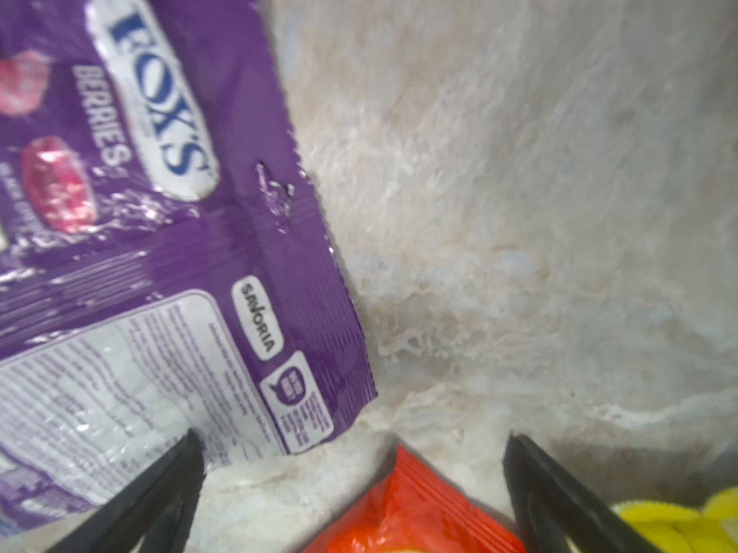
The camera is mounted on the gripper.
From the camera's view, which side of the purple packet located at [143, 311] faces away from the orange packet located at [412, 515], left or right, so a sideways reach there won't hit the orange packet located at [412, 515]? Left.
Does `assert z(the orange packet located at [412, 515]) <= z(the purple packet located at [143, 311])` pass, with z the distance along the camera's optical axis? No.
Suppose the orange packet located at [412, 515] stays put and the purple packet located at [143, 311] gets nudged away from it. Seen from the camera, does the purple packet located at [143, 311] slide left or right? Left.
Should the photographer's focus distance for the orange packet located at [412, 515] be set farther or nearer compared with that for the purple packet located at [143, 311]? Farther.
